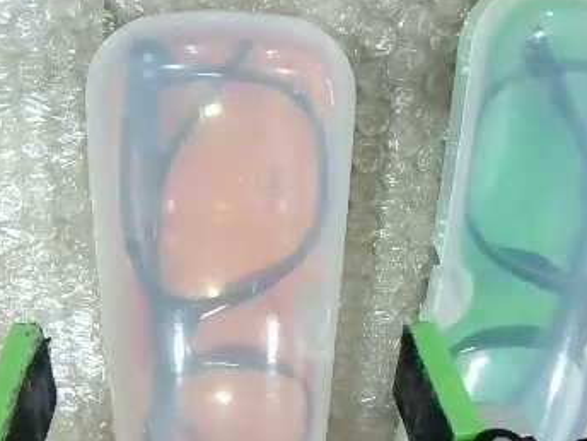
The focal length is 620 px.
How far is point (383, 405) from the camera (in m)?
0.182
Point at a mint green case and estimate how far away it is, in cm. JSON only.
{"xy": [567, 188], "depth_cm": 13.7}
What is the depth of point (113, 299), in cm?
16.4
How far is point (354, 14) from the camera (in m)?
0.146
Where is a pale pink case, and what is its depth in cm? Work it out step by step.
Pixel: (217, 276)
Edge pixels: (99, 284), (340, 284)
Size in the image = 340 - 99 = 241 px
Physical size ≈ 6.6 cm
Depth = focal length × physical size / size in the image = 620 × 6.6 / 241 = 17.0 cm
